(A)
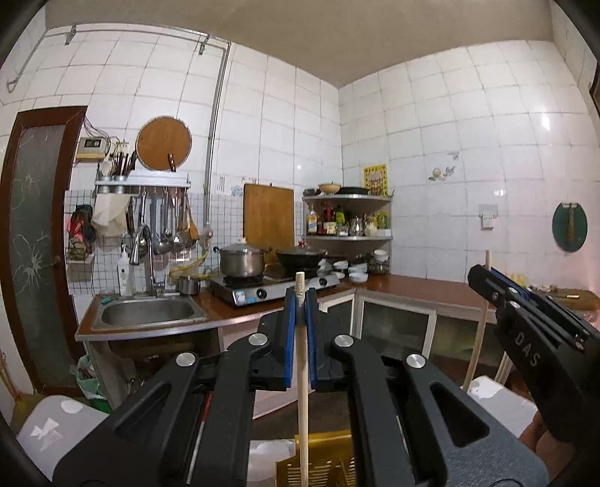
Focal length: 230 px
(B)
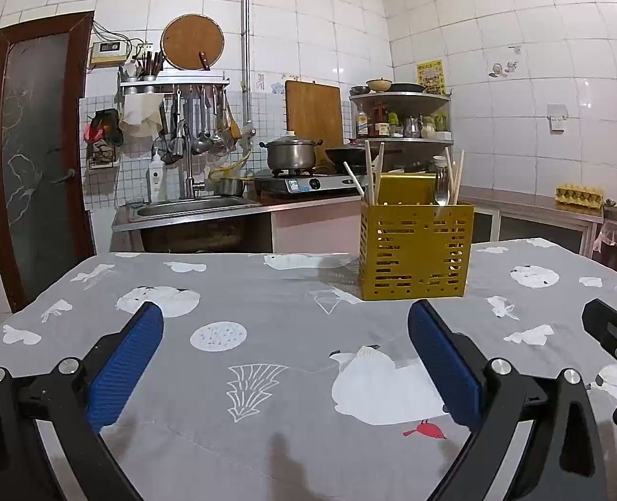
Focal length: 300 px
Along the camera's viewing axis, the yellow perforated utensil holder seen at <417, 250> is thirty-seven centimetres out.
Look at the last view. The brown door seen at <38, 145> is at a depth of ninety-eight centimetres.
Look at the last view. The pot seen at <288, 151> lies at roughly one hundred thirty-eight centimetres from the camera.
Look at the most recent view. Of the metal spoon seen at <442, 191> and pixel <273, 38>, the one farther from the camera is pixel <273, 38>.
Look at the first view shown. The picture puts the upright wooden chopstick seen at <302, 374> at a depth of eleven centimetres.
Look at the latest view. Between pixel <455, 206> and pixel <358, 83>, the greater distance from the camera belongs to pixel <358, 83>.
